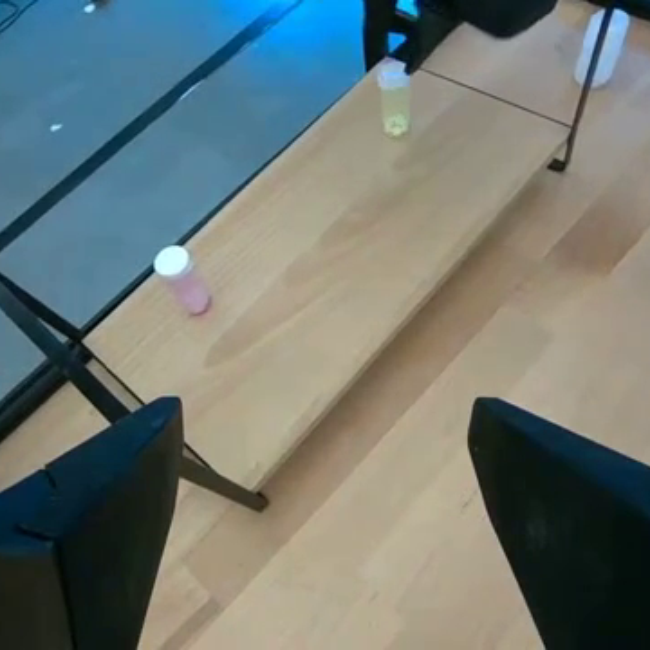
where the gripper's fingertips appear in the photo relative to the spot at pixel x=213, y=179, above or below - Below
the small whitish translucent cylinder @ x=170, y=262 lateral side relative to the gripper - Left
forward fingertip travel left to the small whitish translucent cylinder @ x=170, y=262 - 32.6 cm
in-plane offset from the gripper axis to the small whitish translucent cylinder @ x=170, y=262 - 8.5 cm to the left, 4.5 cm down
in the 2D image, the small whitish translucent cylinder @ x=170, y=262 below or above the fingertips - Above
